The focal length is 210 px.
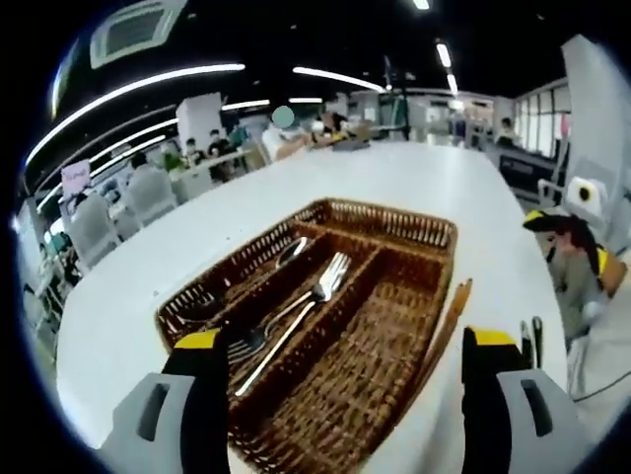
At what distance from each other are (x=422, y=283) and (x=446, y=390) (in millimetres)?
131

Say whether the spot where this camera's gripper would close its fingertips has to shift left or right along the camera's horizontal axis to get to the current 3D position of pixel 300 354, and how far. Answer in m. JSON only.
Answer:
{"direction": "left", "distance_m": 0.026}

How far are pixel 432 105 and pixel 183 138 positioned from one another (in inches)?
198.89

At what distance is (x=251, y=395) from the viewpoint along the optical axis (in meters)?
0.116

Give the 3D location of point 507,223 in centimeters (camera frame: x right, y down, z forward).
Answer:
(37.7, -4.4, 34.1)

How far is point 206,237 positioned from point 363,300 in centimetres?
39.3

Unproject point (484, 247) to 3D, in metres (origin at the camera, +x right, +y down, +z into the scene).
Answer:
(0.253, 0.006, 0.289)

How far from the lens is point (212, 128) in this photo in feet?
9.015

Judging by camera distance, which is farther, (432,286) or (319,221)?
(319,221)

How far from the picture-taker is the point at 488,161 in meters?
0.894

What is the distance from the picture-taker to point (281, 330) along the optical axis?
206 mm

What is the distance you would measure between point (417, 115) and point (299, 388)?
16.643 ft

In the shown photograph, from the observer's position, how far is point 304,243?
0.297m

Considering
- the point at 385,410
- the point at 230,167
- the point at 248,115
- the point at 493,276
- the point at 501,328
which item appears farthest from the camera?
the point at 248,115

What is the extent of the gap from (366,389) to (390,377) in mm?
24

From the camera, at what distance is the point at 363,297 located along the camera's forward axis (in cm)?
22.8

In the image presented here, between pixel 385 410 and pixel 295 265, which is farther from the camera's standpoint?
pixel 295 265

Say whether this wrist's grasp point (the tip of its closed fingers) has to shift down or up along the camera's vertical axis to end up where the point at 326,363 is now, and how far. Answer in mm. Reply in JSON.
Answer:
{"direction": "down", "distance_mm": 60}

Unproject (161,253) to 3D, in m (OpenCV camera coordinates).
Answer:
(-0.430, 0.024, 0.387)

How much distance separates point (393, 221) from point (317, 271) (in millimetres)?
146

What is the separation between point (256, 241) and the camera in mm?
294

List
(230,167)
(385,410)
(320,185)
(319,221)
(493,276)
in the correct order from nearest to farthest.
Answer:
(385,410) < (493,276) < (319,221) < (320,185) < (230,167)

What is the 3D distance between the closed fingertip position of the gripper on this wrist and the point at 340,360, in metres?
0.074

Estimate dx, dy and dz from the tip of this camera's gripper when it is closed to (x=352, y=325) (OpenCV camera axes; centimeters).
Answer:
(2.1, 3.4, 8.1)

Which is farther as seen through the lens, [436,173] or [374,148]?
[374,148]

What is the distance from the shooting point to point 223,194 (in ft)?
2.379

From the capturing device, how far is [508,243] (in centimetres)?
28.6
